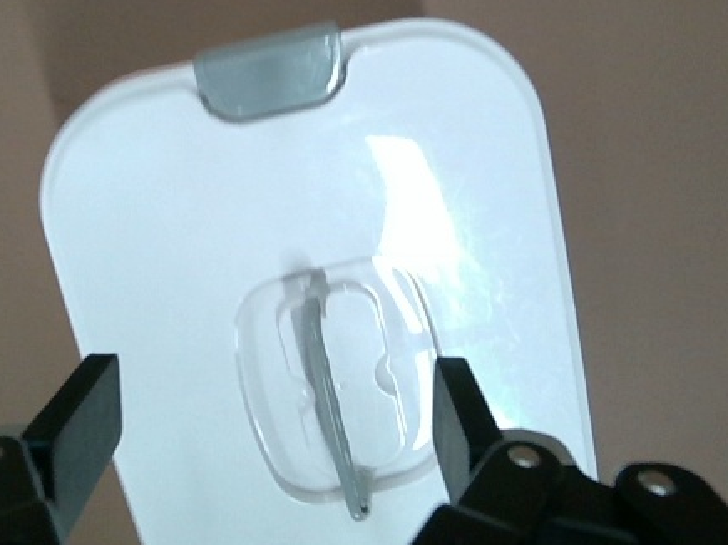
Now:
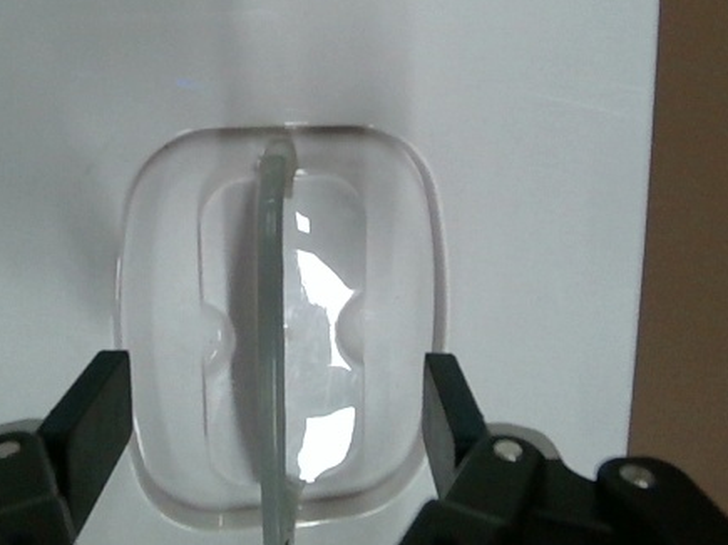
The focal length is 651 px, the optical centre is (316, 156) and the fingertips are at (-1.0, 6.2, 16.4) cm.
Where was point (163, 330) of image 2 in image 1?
[271, 393]
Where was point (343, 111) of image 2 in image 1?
[352, 251]
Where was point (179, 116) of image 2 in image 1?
[256, 273]
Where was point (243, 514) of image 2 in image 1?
[338, 492]
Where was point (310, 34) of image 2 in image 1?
[321, 212]
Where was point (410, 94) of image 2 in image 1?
[391, 233]
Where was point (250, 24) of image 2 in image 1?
[284, 215]
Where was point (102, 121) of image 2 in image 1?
[212, 284]
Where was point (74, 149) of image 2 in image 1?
[199, 302]
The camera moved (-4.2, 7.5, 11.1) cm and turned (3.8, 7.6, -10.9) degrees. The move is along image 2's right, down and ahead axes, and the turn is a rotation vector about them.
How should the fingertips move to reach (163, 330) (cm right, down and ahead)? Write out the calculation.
Same point in image 1: (271, 393)
Lens distortion: small
Corrected for the turn = (271, 393) rotated by (-3.8, -7.6, 10.9) degrees = (130, 427)
Shift in y = 427 - 330 = 97 px
Pixels from centre = 427 - 156 = 271 px
Depth = (focal length * move down - pixels from centre * move ahead) / shift = (651 * 7.5 - 271 * 11.1) / 97 = (4882.5 - 3008.1) / 97 = 1874.4 / 97 = 19.3 cm
Right of the camera = (x - centre x) * depth / focal length = (163 - 316) * 19.3 / 651 = -4.5 cm
Down from the camera = (y - centre y) * depth / focal length = (330 - 156) * 19.3 / 651 = 5.2 cm
Offset = (right, down, depth) - fingertips = (-4.5, 5.2, 19.3) - (-1.0, 6.2, 16.4) = (-3.5, -1.0, 2.9) cm
If I closed now, would that point be between the fingertips? no
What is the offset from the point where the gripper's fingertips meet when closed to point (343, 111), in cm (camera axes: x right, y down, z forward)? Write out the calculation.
Same point in image 1: (352, 251)
Lens distortion: small
Corrected for the turn = (352, 251) rotated by (-3.8, -7.6, 10.9) degrees = (243, 293)
Shift in y = 293 - 111 = 182 px
Pixels from centre = 293 - 156 = 137 px
Depth = (focal length * move down - pixels from centre * move ahead) / shift = (651 * 7.5 - 137 * 11.1) / 182 = (4882.5 - 1520.7) / 182 = 3361.8 / 182 = 18.5 cm
Right of the camera = (x - centre x) * depth / focal length = (343 - 316) * 18.5 / 651 = 0.8 cm
Down from the camera = (y - centre y) * depth / focal length = (111 - 156) * 18.5 / 651 = -1.3 cm
Offset = (right, down, depth) - fingertips = (0.8, -1.3, 18.5) - (-1.0, 6.2, 16.4) = (1.8, -7.5, 2.1) cm
If I closed now, would that point be between the fingertips? no
